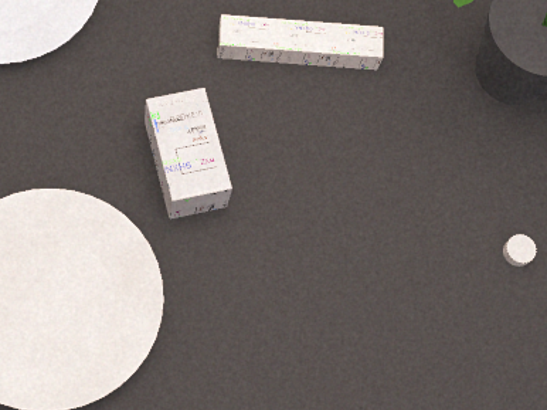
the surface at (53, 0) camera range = 1.45 meters
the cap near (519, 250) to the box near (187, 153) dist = 0.41 meters
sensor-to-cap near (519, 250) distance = 1.41 meters
